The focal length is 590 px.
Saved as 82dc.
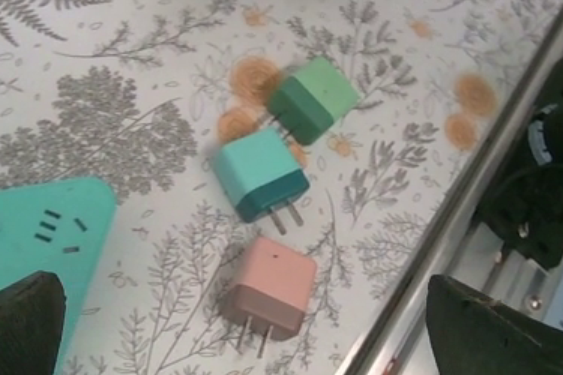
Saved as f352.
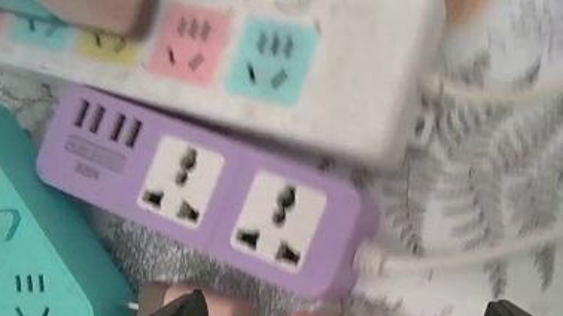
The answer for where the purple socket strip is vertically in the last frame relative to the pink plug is up.
